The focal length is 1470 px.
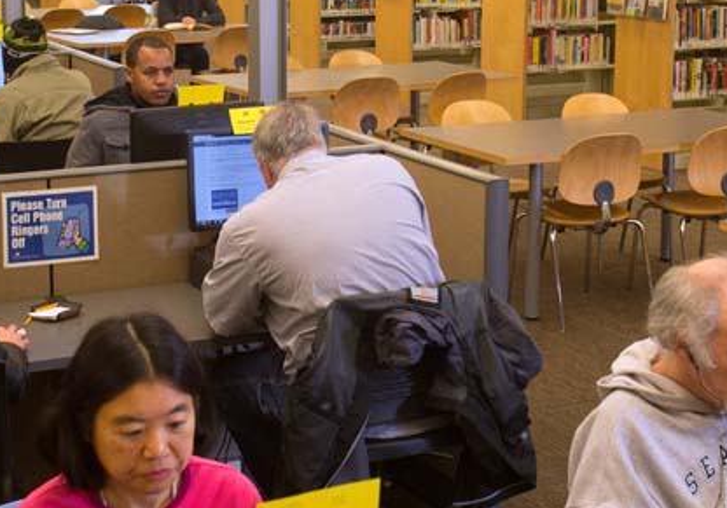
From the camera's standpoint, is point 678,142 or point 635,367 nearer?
point 635,367

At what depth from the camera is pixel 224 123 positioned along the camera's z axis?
504cm

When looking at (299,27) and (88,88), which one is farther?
(299,27)

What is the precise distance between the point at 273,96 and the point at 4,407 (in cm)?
278

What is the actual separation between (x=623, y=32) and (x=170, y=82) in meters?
5.39

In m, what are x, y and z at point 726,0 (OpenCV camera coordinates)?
(2.60, -1.82, 10.60)

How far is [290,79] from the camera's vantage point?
8.98m

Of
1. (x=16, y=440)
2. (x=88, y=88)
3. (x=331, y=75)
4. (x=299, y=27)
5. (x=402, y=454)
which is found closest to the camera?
(x=402, y=454)

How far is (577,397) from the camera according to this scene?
5740 millimetres

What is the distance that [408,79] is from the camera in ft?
29.8

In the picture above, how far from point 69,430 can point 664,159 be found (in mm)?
5662

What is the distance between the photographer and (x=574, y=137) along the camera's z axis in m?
7.02

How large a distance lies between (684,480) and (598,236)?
18.1ft

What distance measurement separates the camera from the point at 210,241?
467 centimetres

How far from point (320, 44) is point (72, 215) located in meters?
8.85

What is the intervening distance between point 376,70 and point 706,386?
723cm

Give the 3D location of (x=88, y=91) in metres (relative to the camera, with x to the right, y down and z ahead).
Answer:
(-1.20, -0.71, 6.34)

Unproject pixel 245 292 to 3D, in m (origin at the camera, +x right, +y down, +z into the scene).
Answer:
(-0.31, 0.10, 3.87)

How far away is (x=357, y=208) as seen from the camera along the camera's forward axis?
3817mm

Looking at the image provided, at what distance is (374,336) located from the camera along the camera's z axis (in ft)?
11.8

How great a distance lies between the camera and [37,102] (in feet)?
20.0

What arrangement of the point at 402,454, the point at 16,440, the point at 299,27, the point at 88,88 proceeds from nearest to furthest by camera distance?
the point at 402,454 < the point at 16,440 < the point at 88,88 < the point at 299,27

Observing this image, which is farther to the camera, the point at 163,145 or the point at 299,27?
the point at 299,27
